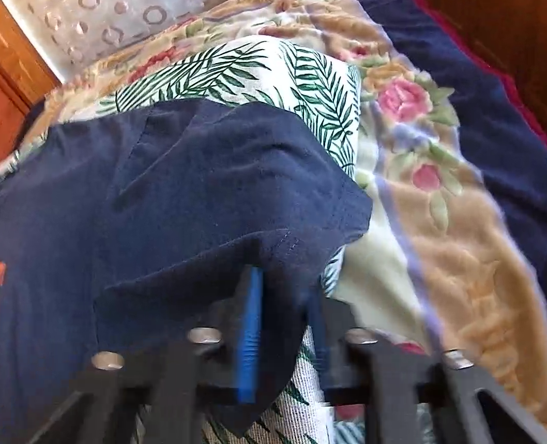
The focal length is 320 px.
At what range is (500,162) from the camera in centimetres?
39.2

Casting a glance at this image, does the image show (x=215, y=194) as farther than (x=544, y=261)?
No

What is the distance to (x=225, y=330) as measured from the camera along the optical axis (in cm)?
8.3

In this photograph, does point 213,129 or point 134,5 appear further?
point 134,5

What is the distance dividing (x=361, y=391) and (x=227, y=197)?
10.8cm

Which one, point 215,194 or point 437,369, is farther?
point 215,194

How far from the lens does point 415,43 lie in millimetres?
585

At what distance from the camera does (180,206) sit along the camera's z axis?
162mm

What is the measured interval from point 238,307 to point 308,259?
34mm

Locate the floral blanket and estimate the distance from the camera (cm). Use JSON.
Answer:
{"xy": [455, 245], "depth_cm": 35.6}

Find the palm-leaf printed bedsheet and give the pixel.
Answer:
[232,75]

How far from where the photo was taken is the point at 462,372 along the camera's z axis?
0.062m

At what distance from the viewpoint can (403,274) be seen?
359mm

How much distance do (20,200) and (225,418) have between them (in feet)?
0.834

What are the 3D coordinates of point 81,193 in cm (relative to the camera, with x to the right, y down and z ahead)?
(-13.3, -1.8, 20.1)

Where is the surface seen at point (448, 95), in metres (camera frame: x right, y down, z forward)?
(0.305, -0.216, 0.487)

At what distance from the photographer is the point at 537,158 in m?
0.370

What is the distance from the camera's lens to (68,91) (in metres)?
1.061

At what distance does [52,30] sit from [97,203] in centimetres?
227.6
